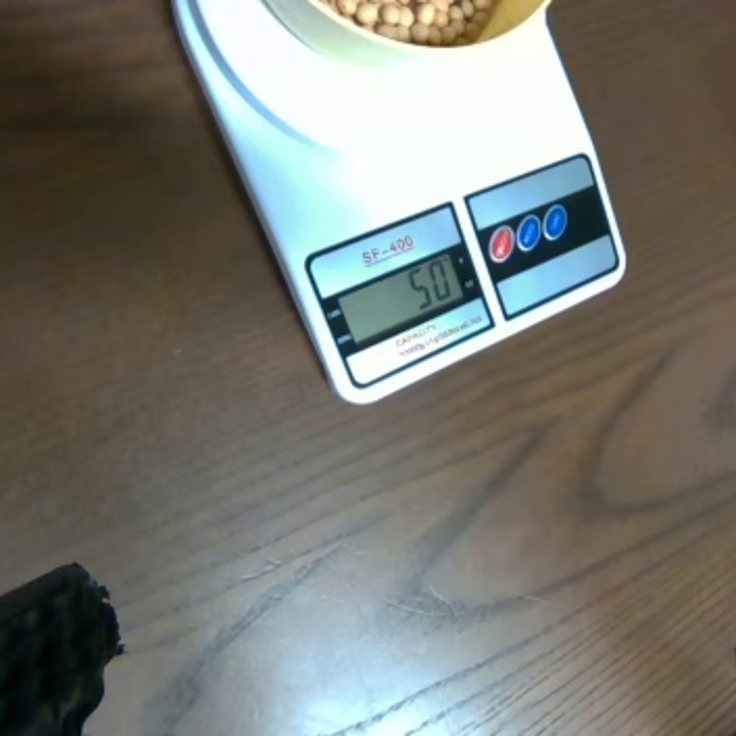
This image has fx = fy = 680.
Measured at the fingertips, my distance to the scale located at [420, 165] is 21.2 centimeters.
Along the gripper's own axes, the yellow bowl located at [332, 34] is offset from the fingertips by 3.1 centimeters left, 7.5 centimeters up and 16.6 centimeters forward.
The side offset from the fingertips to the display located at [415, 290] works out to 0.7 centimeters left.
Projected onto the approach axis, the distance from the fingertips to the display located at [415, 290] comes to 19.0 centimeters.
